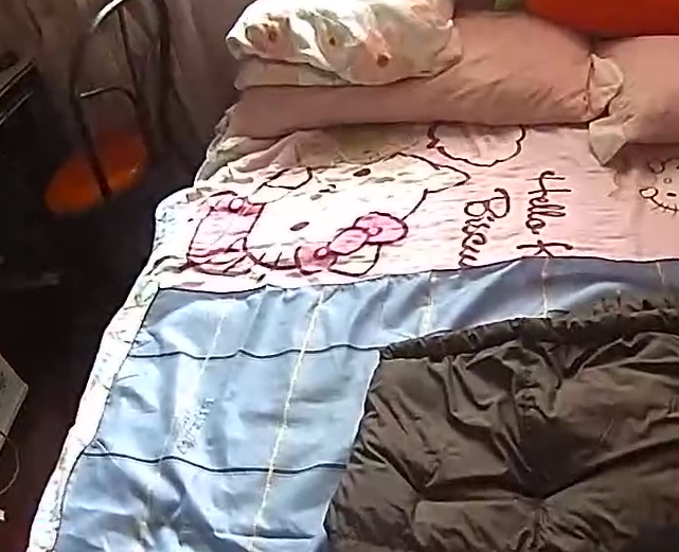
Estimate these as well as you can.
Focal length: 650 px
Could you work out the distance between the surface at 140,430 and the surface at 466,409?
(a) 17.7 inches
(b) 37.6 inches
(a) 17.7 inches
I wonder if the surface at 272,71 is further away from the camera than the surface at 574,181.
(a) Yes
(b) No
(a) Yes
At what distance from the camera does the surface at 140,430 appear?
(a) 15.5 inches
(b) 31.4 inches
(b) 31.4 inches
what depth is the surface at 466,409 at
(a) 60.8 inches
(b) 13.4 inches
(c) 22.2 inches
(d) 36.8 inches
(c) 22.2 inches
In terms of distance from the camera, does the surface at 460,45 exceed the surface at 470,470?
(a) Yes
(b) No
(a) Yes
Kindly provide the distance between the surface at 460,45 and the surface at 107,422.
(a) 9.9 inches
(b) 34.2 inches
(c) 18.4 inches
(b) 34.2 inches
